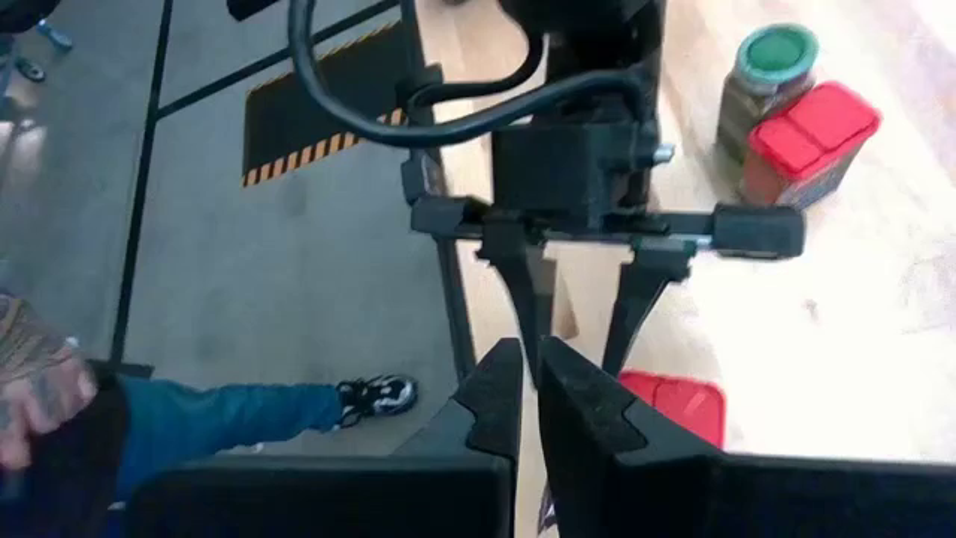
Say how the jaws should travel, in their own frame, to arrive at the green lid. I need it in centimetres.
Answer: right by 17.8, up by 8.0, forward by 23.8
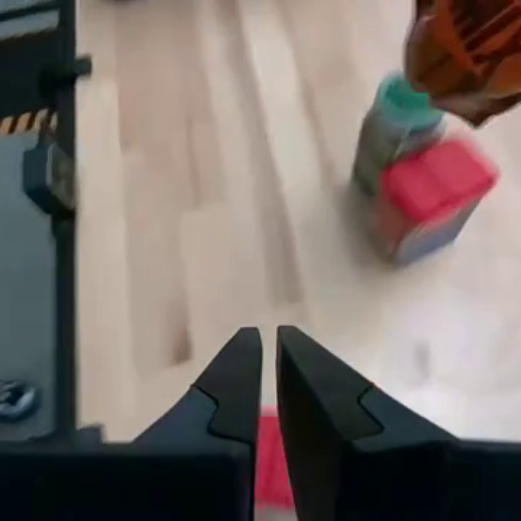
Say how the jaws should travel, in their own frame, to arrive at the red box located at 439,181. I need it in centimetres.
Answer: right by 12.9, up by 0.0, forward by 20.3
